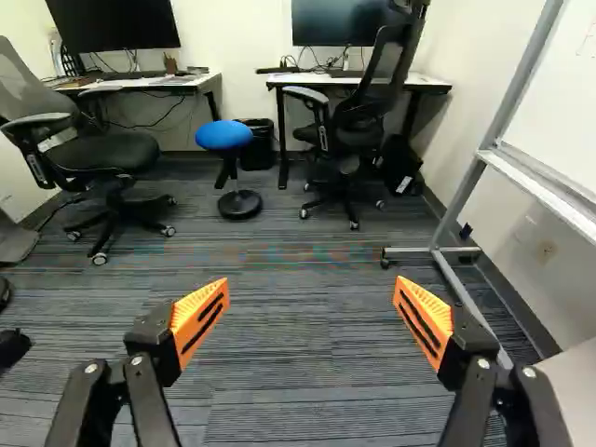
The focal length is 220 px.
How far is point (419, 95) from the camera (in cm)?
184.2
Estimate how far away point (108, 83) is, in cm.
146.9
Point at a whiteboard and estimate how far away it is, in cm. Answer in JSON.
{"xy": [551, 128], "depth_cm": 62.2}
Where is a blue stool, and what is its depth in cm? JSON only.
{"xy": [222, 137], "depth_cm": 120.5}
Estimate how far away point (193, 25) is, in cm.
163.2
